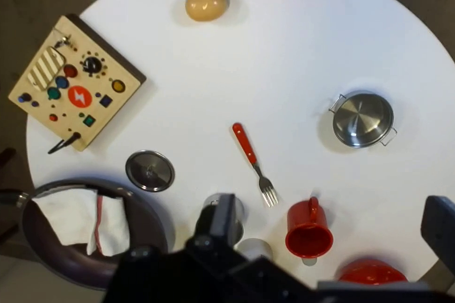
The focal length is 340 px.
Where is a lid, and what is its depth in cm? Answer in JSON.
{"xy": [149, 169], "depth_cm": 69.3}
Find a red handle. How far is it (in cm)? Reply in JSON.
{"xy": [238, 131], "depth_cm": 62.9}
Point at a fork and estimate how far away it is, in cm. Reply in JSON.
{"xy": [268, 191], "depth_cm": 69.7}
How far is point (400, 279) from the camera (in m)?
0.727
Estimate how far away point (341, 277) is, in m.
0.793
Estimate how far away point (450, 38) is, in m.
1.240
